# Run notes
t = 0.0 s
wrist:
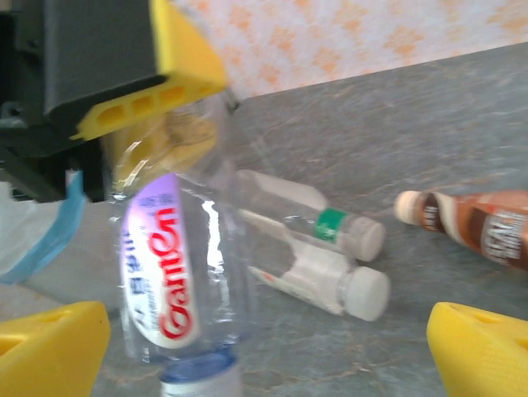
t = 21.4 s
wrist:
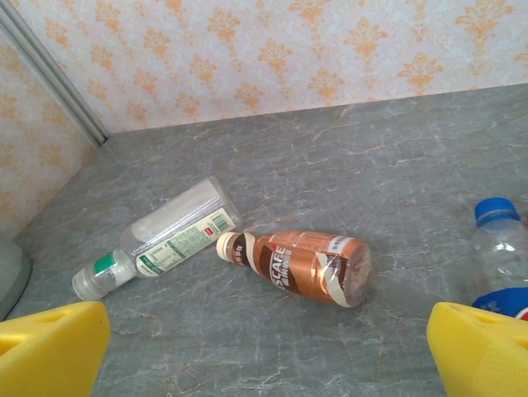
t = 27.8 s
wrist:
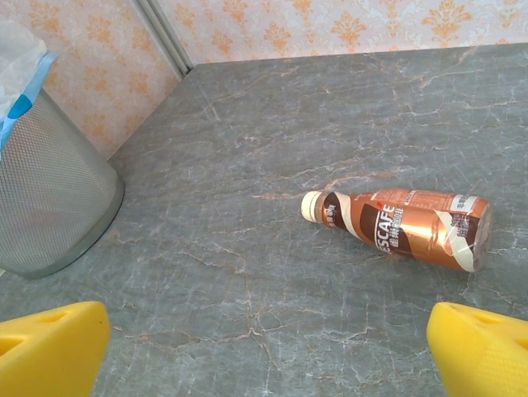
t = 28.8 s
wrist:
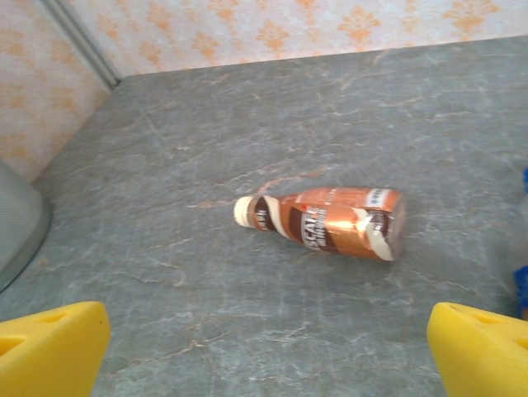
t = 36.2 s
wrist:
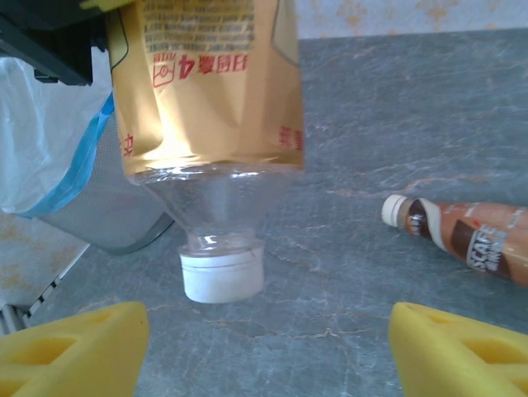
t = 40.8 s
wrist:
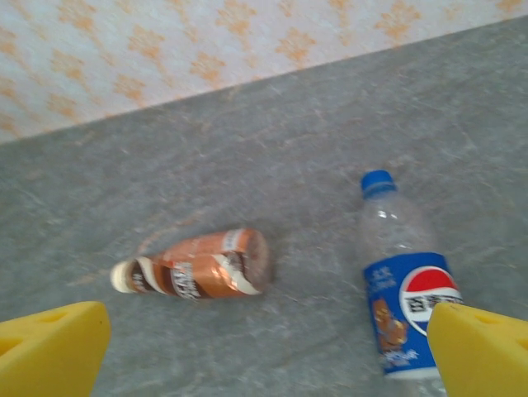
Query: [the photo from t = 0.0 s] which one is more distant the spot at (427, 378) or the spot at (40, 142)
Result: The spot at (427, 378) is the more distant one.
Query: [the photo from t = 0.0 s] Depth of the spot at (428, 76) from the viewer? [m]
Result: 0.475 m or so.
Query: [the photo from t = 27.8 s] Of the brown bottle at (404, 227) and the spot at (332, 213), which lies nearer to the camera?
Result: the brown bottle at (404, 227)
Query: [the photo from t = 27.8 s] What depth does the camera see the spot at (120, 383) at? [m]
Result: About 0.316 m.
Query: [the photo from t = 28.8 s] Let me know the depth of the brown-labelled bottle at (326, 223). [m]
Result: Somewhere near 0.266 m.
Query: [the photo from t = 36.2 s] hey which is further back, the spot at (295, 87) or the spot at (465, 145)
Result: The spot at (465, 145) is the more distant one.
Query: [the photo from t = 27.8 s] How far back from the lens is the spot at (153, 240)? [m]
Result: 0.426 m.
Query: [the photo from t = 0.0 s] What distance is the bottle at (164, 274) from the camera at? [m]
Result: Around 0.123 m.
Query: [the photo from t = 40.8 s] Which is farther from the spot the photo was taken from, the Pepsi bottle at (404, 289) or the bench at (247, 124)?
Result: The bench is the farther one.
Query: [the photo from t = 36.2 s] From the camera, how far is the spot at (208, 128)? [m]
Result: About 0.092 m from the camera.
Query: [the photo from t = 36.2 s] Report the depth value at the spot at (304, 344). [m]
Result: About 0.312 m.
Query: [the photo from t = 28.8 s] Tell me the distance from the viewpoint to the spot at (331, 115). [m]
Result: I'd estimate 0.427 m.
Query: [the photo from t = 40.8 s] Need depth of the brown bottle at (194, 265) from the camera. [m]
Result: It's about 0.279 m away.
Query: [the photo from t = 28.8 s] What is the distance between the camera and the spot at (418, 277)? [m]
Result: Approximately 0.270 m.
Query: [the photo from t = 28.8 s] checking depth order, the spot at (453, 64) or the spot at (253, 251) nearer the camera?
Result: The spot at (253, 251) is in front.
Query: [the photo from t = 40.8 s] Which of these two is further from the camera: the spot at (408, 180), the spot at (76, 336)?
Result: Probably the spot at (408, 180).
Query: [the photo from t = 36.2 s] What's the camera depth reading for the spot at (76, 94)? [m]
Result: Looks like 0.332 m.
